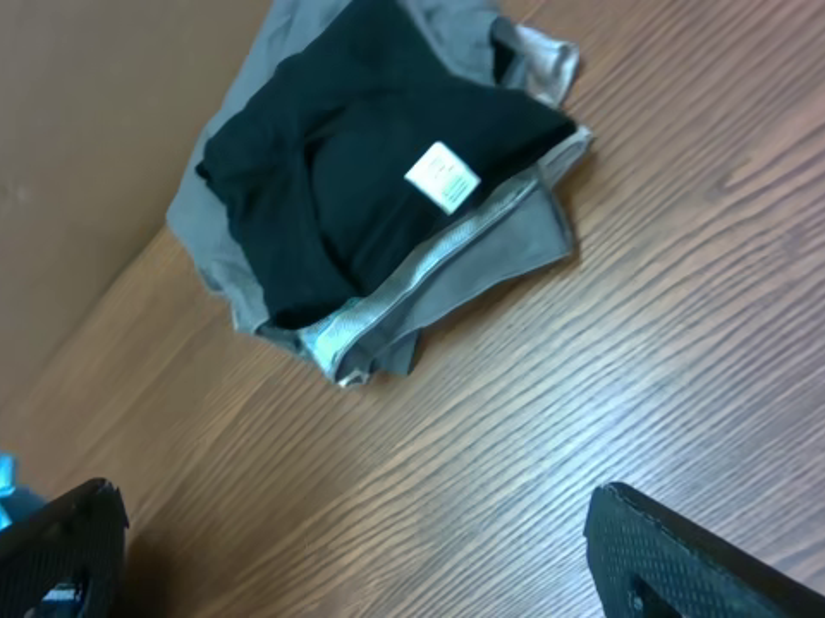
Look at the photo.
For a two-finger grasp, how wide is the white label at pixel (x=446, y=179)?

The span of the white label at pixel (x=446, y=179) from edge to edge is 3.6 centimeters.

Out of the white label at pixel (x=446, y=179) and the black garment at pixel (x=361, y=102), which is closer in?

From the camera's viewpoint, the closer of the white label at pixel (x=446, y=179) and the black garment at pixel (x=361, y=102) is the white label.

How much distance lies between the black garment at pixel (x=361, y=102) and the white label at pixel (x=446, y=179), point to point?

Taking depth into account, the black garment at pixel (x=361, y=102) and the white label at pixel (x=446, y=179) are 9.7 centimeters apart.

